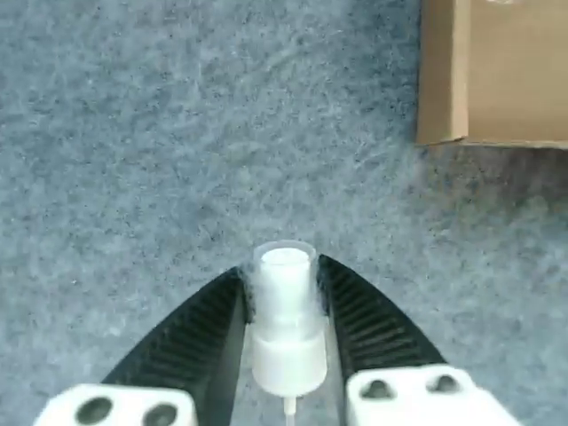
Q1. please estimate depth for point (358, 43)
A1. 17.3 cm

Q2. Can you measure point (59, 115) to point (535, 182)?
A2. 21.3 cm

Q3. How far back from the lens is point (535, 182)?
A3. 17.5 cm

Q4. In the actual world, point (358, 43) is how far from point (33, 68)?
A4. 14.5 cm

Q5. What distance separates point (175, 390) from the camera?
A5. 8.0 cm

